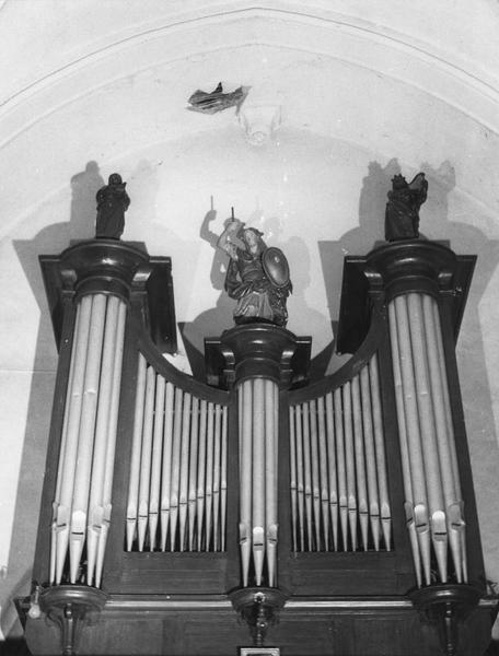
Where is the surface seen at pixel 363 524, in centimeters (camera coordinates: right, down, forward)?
(75, 128, 804)

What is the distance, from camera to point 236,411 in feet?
28.2

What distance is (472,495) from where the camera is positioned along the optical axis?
26.5 ft

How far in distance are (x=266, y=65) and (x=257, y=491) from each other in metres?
3.98

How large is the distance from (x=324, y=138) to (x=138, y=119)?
1.63 metres

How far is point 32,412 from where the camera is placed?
952cm

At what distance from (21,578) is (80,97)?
3.96 m

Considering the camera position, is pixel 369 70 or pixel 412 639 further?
pixel 369 70

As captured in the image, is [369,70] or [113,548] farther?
[369,70]

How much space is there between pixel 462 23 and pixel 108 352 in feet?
12.4

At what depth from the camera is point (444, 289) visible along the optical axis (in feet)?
30.5

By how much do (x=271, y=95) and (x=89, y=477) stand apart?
408 cm

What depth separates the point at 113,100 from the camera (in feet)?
33.9

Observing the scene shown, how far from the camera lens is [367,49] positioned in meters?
10.1

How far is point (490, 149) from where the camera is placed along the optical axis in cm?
1023

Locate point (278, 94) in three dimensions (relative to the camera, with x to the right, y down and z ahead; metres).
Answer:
(0.25, -2.00, 10.57)

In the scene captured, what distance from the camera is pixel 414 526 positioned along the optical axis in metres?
7.91

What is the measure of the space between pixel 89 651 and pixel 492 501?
328 cm

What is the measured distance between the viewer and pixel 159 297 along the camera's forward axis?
9.53 m

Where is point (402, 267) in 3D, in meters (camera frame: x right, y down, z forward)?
(1.14, -0.45, 9.18)
